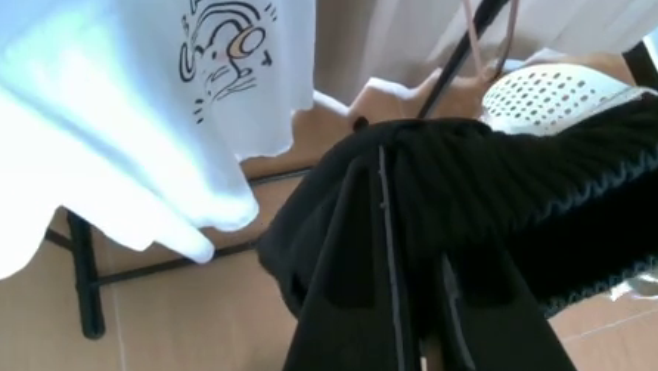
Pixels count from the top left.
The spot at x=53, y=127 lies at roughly 0.315 m from the camera.
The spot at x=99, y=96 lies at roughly 0.377 m from the camera.
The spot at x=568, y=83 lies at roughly 1.181 m from the camera.
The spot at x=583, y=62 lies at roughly 1.534 m from the camera.
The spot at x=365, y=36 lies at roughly 1.065 m from the camera.
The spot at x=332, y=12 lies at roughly 1.024 m from the camera.
